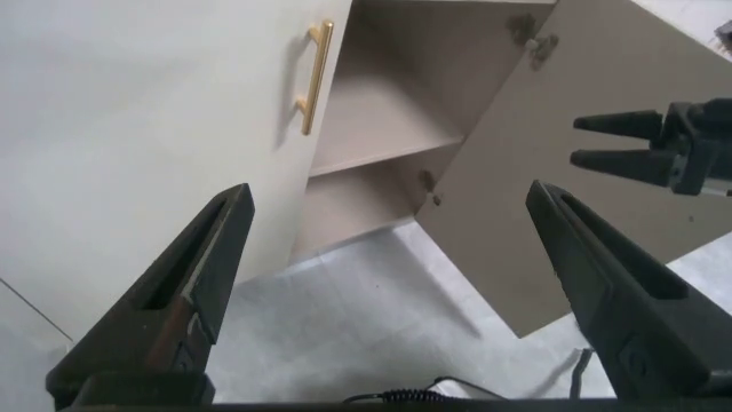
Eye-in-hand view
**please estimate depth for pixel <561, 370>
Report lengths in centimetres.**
Approx. 105.9 centimetres

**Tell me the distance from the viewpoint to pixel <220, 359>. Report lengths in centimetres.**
Approx. 75.1 centimetres

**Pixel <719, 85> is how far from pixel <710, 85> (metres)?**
Approx. 0.009 metres

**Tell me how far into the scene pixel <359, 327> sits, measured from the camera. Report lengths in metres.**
Approx. 0.907 metres

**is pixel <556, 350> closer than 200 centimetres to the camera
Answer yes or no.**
Yes

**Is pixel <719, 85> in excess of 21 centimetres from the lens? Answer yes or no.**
Yes

